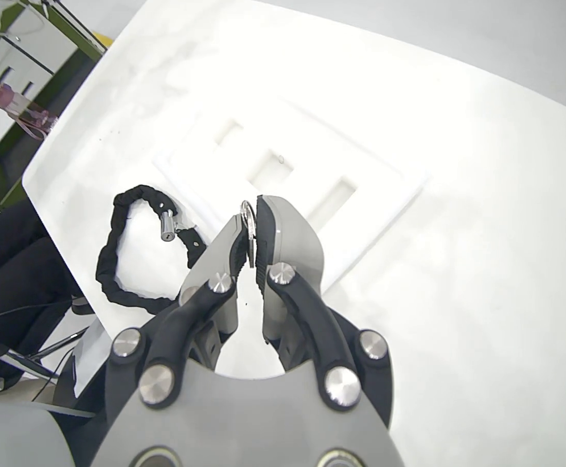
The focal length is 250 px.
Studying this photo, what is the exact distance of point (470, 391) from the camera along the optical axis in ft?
0.827

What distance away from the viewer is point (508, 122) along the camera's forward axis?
0.279 metres

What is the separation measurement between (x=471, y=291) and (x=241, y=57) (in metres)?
0.461

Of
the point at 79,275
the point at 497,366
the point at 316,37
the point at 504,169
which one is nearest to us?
the point at 497,366

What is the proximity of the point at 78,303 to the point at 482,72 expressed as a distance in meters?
0.968

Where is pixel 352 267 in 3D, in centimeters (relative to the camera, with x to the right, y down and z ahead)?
(7.7, 4.0, 29.9)

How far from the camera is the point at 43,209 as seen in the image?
466mm

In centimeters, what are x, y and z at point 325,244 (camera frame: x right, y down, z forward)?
(4.2, 1.2, 27.7)

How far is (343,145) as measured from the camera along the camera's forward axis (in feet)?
0.957

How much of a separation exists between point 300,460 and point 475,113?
376 millimetres

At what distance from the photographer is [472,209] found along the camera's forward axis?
0.277 metres

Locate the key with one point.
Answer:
[250, 245]

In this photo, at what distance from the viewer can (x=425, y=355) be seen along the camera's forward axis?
0.876ft

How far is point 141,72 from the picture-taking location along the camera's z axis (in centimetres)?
45.7

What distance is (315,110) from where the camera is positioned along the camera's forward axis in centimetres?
31.3

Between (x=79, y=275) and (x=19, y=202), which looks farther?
(x=19, y=202)

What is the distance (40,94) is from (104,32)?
1512mm

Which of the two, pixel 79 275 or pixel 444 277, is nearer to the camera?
pixel 444 277
